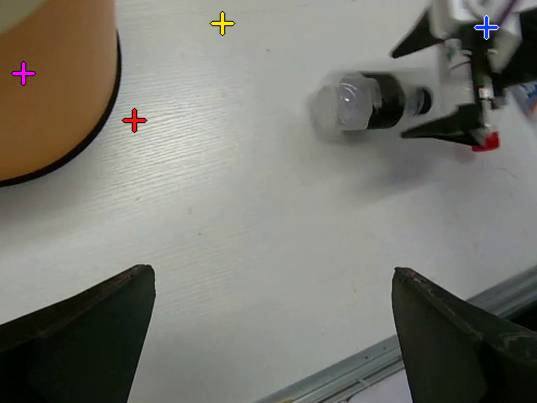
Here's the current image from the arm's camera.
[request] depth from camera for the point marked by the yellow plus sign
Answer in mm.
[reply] 439 millimetres
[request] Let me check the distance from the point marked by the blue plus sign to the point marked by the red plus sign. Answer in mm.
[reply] 296 millimetres
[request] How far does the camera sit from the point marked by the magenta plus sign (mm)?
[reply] 201 millimetres
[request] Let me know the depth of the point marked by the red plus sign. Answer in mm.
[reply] 403 millimetres
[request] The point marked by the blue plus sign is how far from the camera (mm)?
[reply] 271 millimetres
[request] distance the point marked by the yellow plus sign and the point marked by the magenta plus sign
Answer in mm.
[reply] 274 millimetres
